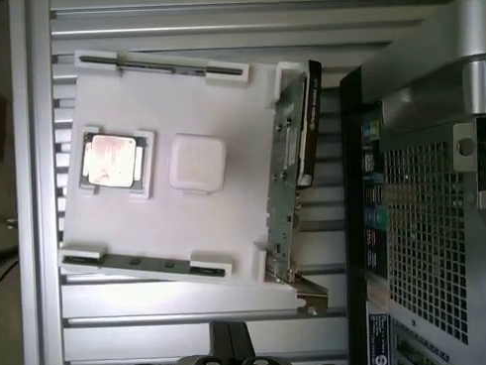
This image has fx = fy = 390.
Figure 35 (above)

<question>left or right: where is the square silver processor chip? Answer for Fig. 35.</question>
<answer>Left.</answer>
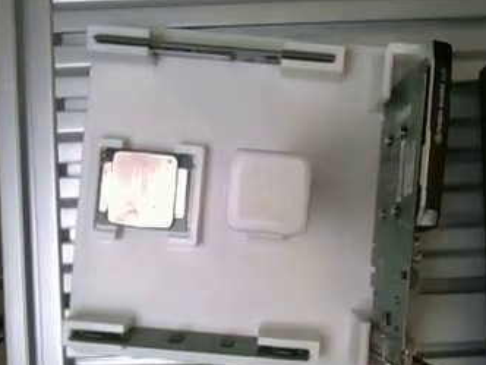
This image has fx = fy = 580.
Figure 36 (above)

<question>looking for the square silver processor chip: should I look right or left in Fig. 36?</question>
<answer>Left.</answer>
